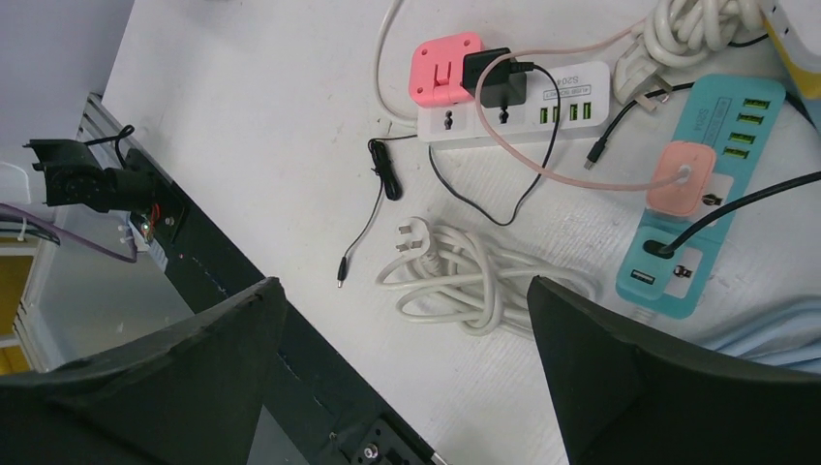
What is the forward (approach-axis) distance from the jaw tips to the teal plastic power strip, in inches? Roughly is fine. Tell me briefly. 6 inches or so.
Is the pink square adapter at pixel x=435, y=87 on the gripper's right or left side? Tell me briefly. Right!
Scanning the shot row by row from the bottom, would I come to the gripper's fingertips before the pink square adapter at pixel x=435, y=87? Yes.
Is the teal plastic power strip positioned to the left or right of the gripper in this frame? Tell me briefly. Right, as far as I can tell.
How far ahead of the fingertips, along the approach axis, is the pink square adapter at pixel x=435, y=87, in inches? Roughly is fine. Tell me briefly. The pink square adapter at pixel x=435, y=87: 9 inches.
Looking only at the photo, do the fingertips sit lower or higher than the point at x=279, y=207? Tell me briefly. The fingertips are lower in the photo.
